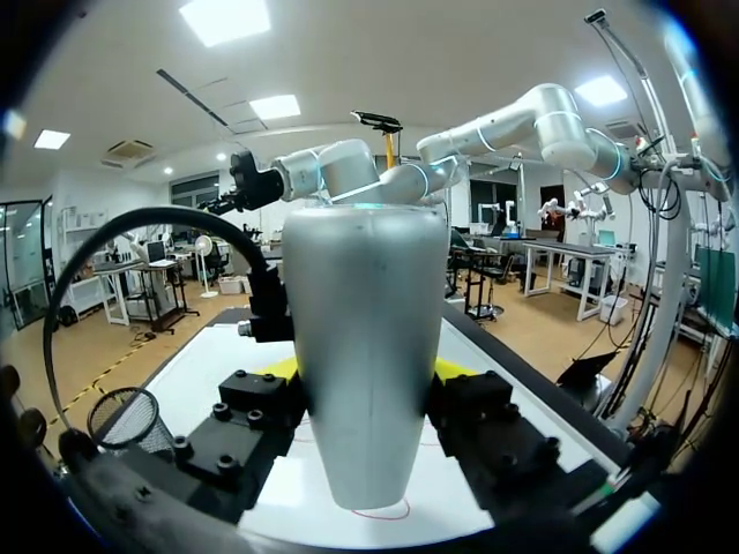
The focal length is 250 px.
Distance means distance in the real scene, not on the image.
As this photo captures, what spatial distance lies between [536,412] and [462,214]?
5.56m

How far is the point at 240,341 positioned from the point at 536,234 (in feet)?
18.87

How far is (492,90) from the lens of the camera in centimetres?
208.8

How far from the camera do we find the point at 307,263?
0.07 meters

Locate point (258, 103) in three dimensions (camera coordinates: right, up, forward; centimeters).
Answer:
(-138.1, 207.8, 228.5)

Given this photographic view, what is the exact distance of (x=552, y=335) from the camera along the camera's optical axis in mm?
1768

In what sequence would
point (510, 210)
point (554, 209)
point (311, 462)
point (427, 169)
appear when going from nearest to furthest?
1. point (311, 462)
2. point (427, 169)
3. point (554, 209)
4. point (510, 210)

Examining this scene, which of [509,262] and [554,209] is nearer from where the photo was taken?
[509,262]

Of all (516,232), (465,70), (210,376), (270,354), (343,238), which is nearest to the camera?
(343,238)

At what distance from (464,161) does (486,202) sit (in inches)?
213.85

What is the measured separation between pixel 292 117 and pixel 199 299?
10.311 ft

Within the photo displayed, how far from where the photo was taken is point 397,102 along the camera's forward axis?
2.71 meters

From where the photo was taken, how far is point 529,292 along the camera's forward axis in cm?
286.2

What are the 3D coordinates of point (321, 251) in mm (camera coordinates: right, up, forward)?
(-13, 5, 65)

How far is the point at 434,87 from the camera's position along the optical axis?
7.359ft

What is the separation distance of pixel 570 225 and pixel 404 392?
6.43 m

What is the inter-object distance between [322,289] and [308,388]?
43mm

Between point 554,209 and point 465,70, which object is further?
point 554,209

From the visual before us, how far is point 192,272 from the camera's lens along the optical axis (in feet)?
14.96

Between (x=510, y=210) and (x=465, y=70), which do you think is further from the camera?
(x=510, y=210)

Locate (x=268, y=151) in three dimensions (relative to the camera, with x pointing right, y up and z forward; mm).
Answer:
(-1972, 2322, 4105)

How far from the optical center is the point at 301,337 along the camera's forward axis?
0.254 feet

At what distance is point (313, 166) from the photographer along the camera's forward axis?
45.2cm
